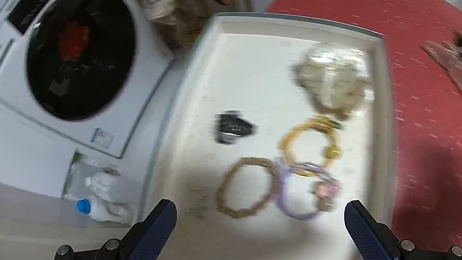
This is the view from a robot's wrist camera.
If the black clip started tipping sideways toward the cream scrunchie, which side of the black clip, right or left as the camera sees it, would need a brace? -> right
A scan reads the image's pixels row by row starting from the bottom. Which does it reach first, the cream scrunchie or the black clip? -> the black clip
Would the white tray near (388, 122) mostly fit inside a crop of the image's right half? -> yes
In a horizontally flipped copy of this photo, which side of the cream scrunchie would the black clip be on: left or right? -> right
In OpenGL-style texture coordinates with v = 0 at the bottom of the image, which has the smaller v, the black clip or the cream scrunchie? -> the black clip
